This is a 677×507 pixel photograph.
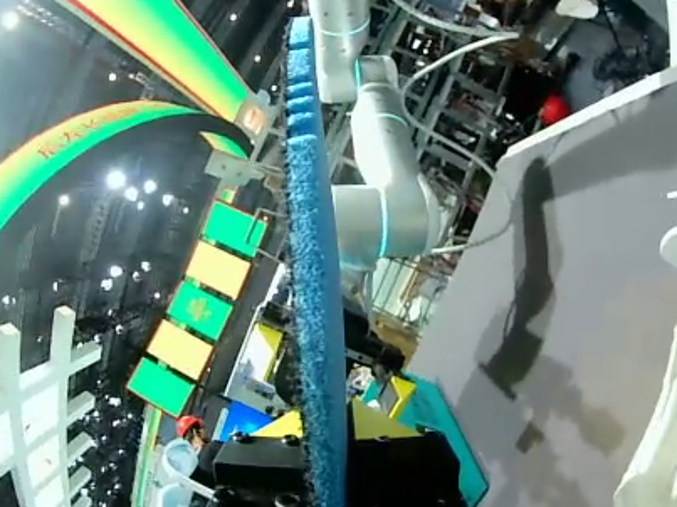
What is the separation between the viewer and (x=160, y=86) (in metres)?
4.898

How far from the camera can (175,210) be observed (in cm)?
652.0

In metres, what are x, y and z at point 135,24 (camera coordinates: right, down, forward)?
(-2.645, -3.001, 3.328)

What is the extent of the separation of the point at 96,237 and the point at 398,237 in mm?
6100

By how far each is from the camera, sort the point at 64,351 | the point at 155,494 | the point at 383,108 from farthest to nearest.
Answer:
1. the point at 155,494
2. the point at 64,351
3. the point at 383,108

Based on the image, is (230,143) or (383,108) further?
(230,143)

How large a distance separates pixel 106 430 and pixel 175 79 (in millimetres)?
7380

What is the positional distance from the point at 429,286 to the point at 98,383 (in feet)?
22.613

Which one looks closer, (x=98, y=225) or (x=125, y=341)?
(x=98, y=225)

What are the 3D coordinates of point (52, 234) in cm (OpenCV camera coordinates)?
(-423.3, -34.6, 400.7)

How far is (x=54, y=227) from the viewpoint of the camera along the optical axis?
3.990m

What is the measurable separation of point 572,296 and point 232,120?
691.7cm

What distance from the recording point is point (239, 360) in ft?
22.107

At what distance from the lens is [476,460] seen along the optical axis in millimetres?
436

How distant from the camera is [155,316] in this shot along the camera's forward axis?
7.082m

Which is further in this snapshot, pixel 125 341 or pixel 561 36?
pixel 125 341

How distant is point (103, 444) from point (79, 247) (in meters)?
4.827

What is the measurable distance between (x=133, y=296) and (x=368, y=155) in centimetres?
738.6

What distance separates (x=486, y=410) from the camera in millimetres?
487

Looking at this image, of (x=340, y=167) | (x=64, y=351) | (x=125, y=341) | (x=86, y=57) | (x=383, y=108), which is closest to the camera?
(x=383, y=108)

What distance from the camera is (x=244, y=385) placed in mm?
6721

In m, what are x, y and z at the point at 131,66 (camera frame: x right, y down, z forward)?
(-3.177, -2.907, 4.227)

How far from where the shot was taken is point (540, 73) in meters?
2.288
